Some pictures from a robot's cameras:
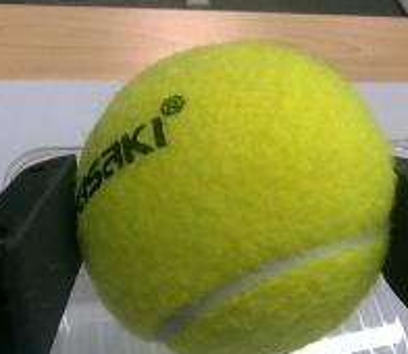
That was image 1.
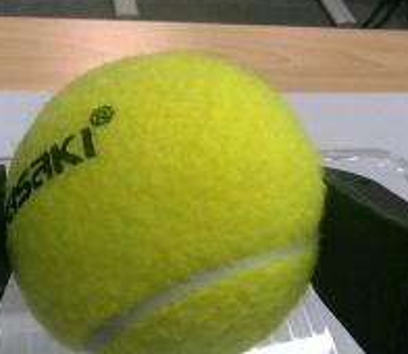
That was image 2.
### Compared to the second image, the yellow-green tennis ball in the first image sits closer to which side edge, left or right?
right

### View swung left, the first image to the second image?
no

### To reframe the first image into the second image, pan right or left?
right

